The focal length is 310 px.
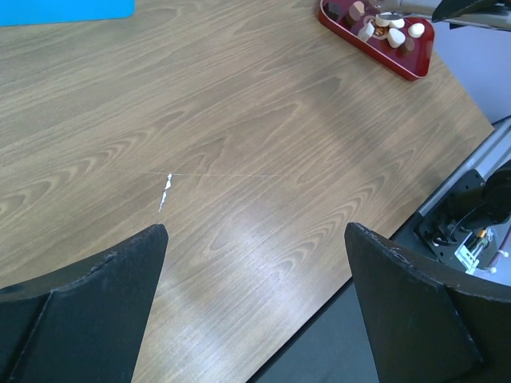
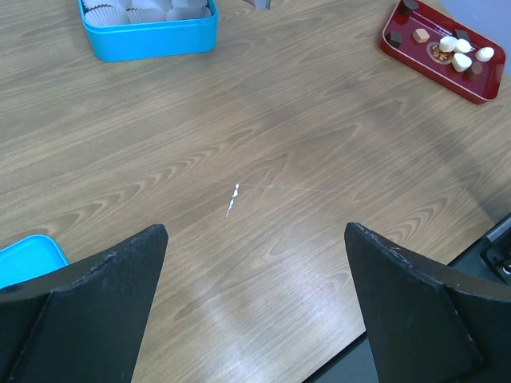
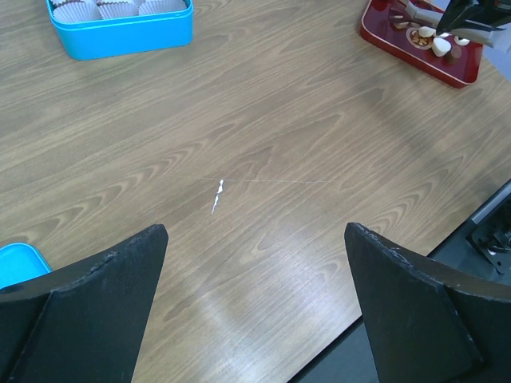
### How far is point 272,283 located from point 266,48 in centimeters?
Around 37.7 cm.

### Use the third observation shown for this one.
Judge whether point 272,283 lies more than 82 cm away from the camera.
Nope

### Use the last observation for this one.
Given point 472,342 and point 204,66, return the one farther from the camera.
point 204,66

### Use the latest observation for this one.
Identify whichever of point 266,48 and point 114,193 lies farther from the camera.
I'd go with point 266,48.

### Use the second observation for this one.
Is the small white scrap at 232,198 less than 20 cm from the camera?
Nope

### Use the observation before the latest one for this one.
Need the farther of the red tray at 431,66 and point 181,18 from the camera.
That would be the red tray at 431,66.

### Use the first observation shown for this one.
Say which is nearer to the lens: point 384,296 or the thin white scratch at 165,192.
Point 384,296, by the look of it.

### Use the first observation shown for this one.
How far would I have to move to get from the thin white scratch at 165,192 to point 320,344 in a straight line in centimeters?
~26.7 cm

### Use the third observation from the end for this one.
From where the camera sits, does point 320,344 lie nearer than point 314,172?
Yep

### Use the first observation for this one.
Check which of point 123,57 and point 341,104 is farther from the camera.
Point 341,104, it's more distant.

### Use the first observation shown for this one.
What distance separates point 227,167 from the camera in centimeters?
It's about 41.3 cm away.

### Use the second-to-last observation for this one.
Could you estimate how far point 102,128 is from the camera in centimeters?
Roughly 41.9 cm from the viewpoint.

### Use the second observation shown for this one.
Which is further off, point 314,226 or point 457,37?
Point 457,37 is further away.

